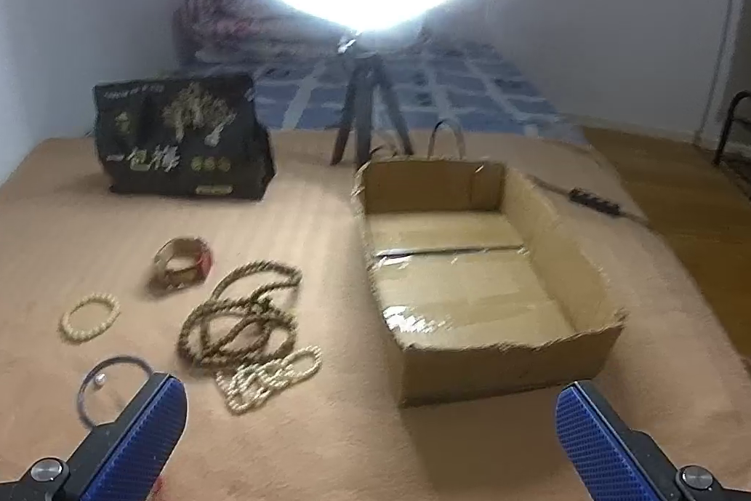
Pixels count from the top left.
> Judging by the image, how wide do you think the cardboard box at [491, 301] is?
roughly 18.3 centimetres
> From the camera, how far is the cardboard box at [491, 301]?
roughly 37.5 centimetres
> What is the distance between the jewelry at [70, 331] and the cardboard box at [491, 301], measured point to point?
roughly 37.6 centimetres
